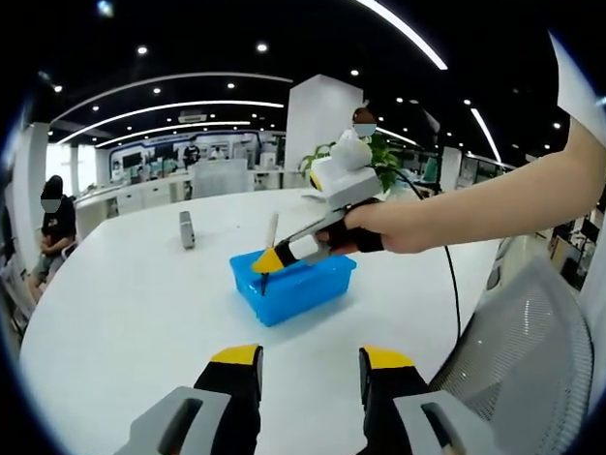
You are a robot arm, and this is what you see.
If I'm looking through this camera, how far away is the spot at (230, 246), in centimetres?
about 47.0 cm
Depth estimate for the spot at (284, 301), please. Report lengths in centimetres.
about 23.7 cm
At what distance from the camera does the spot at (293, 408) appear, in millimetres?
about 136 mm
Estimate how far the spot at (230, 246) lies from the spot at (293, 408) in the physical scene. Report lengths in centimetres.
about 39.2 cm
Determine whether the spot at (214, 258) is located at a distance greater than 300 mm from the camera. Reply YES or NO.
YES
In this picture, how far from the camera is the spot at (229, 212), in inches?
about 29.5 in
